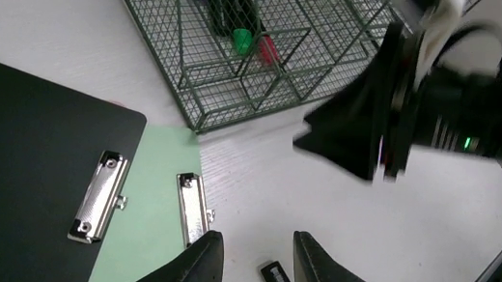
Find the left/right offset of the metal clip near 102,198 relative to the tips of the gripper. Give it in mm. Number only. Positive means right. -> -162
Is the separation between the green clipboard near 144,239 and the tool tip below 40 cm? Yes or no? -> yes
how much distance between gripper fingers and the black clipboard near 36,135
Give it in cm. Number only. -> 33.3
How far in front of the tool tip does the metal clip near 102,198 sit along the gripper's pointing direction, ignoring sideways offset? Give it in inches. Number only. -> 6.1
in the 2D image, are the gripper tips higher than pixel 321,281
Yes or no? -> yes
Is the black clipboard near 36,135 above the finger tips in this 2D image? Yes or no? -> yes
